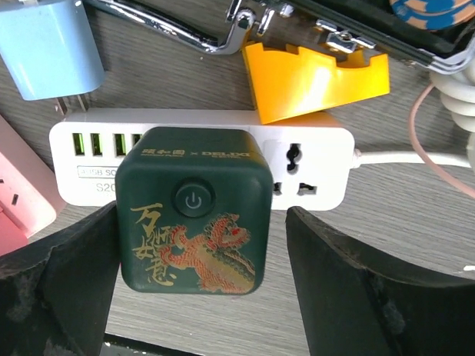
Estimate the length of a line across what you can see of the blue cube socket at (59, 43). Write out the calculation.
Actual size ≈ 4.3 cm
Endpoints: (4, 62), (91, 33)
Size in the image = √((91 - 4)² + (62 - 33)²) = 92 px
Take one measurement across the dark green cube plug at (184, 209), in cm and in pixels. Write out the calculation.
Actual size ≈ 5.3 cm
Endpoints: (117, 208), (270, 212)
Size in the image = √((270 - 117)² + (212 - 208)²) = 153 px
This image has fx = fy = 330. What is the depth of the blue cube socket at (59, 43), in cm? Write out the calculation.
Depth = focal length × actual size / size in the image = 330 × 4.3 / 92 = 15.4 cm
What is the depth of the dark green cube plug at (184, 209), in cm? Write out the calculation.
Depth = focal length × actual size / size in the image = 330 × 5.3 / 153 = 11.4 cm
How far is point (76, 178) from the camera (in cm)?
18.0
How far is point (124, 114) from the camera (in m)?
0.180
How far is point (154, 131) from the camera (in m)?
0.148
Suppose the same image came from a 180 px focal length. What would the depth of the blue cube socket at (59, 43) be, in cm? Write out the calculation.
Depth = focal length × actual size / size in the image = 180 × 4.3 / 92 = 8.4 cm
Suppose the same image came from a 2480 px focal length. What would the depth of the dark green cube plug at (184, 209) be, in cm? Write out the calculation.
Depth = focal length × actual size / size in the image = 2480 × 5.3 / 153 = 85.9 cm
